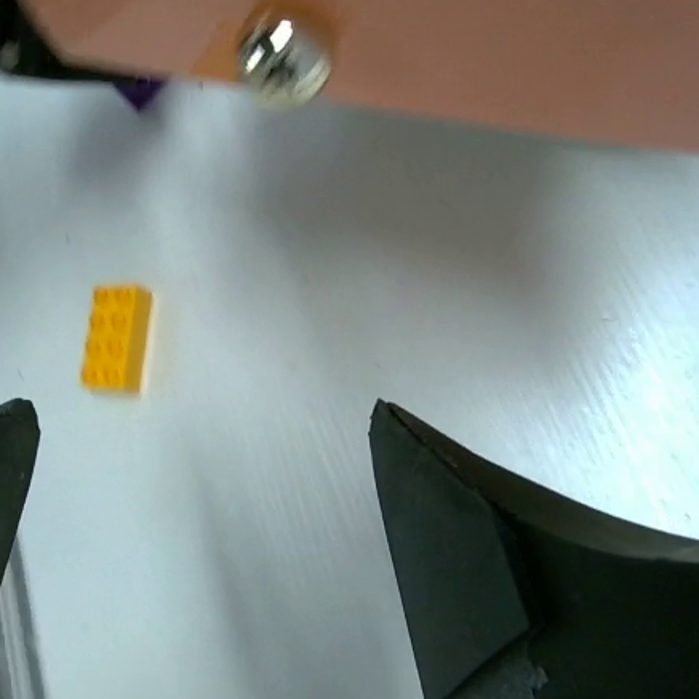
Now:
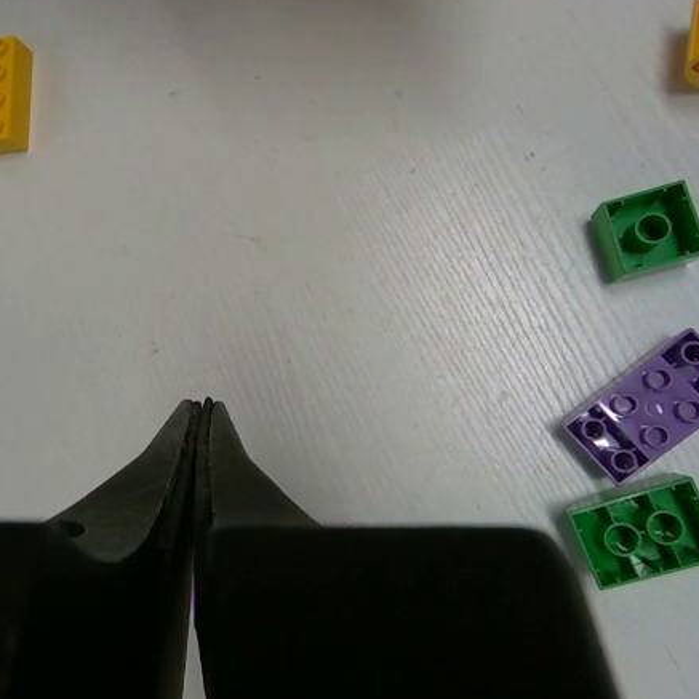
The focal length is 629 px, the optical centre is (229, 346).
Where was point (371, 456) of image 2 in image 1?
out of view
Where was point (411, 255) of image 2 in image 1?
hidden
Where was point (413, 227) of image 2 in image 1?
hidden
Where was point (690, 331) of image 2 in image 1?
out of view
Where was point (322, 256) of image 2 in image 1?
hidden
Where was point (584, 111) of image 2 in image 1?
out of view
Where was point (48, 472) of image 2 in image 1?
out of view
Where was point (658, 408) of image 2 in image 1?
out of view
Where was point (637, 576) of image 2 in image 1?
out of view
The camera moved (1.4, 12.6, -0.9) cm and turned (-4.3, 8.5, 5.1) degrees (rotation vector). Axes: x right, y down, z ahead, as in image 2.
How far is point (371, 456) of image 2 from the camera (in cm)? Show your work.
In image 1: out of view, so can't triangulate
Estimated depth ≈ 29.7 cm
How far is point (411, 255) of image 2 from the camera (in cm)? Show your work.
In image 1: hidden, so can't triangulate
Estimated depth ≈ 30.2 cm
